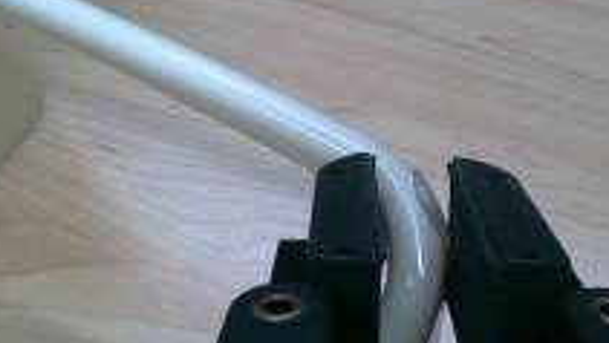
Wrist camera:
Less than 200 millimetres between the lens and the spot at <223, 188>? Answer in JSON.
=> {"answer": false}
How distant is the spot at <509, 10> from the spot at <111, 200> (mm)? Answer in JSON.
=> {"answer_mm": 206}
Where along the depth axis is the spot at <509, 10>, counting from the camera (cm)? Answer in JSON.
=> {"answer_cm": 30.4}
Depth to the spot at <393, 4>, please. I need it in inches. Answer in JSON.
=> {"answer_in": 12.3}
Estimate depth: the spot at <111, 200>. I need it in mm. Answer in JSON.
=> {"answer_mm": 261}
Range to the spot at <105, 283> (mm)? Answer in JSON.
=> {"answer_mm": 241}
